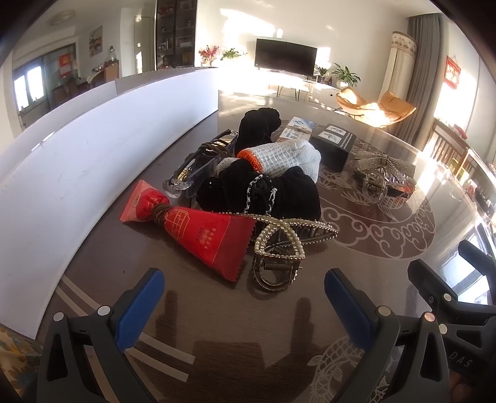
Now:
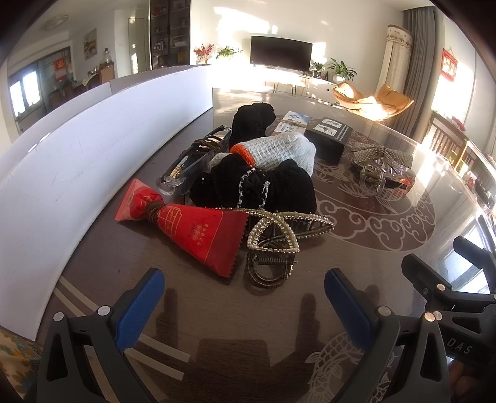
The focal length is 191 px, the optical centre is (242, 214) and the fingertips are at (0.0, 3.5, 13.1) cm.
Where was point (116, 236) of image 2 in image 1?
[122, 237]
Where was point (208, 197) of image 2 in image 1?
[215, 201]
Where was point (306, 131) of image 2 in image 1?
[311, 138]
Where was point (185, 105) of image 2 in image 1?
[192, 108]
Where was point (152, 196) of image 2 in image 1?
[158, 198]
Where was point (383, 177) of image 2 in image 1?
[385, 185]
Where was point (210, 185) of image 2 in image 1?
[217, 189]
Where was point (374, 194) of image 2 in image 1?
[376, 202]
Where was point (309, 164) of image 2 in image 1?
[314, 171]
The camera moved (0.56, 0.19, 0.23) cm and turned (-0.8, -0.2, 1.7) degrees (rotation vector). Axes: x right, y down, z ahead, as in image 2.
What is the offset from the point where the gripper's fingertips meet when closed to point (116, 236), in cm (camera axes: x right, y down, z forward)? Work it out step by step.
Match in image 1: (122, 237)
Lens distortion: too large to triangulate
Depth by eye ~ 13.6 cm
Right of the camera ~ -10.7 cm
Down from the camera ~ 1.9 cm
Offset = (right, down, depth) - fingertips = (-10.7, 1.9, 13.6) - (0.0, 3.5, 13.1) = (-10.7, -1.6, 0.5) cm
Between the fingers? no
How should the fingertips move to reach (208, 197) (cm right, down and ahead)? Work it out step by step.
Match in image 1: (215, 201)
Lens distortion: small
With the camera's turn undone = (215, 201) rotated by (0.8, 0.2, -1.7) degrees = (215, 199)
Shift in x = 215 - 208 = 7 px, too small to triangulate
Depth by eye ~ 14.6 cm
Right of the camera = (x - centre x) * depth / focal length = (208 - 242) * 14.6 / 191 = -2.6 cm
Down from the camera = (y - centre y) * depth / focal length = (197 - 214) * 14.6 / 191 = -1.3 cm
Offset = (right, down, depth) - fingertips = (-2.6, -1.3, 14.6) - (0.0, 3.5, 13.1) = (-2.6, -4.8, 1.5) cm
Between the fingers? no
